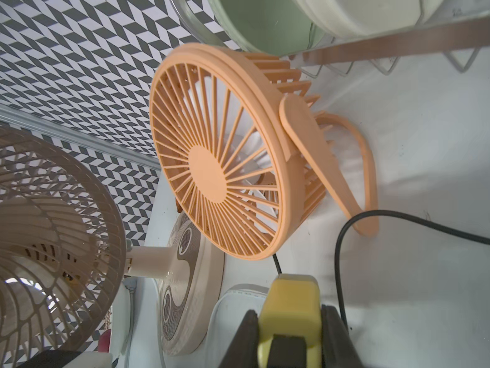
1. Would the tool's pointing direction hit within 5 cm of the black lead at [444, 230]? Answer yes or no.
no
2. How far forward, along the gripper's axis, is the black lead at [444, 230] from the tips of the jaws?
2.5 cm
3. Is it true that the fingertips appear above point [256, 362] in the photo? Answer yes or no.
yes
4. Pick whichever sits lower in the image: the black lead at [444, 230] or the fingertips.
the fingertips
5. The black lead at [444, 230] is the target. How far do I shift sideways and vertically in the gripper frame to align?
right 8.7 cm, then up 2.4 cm
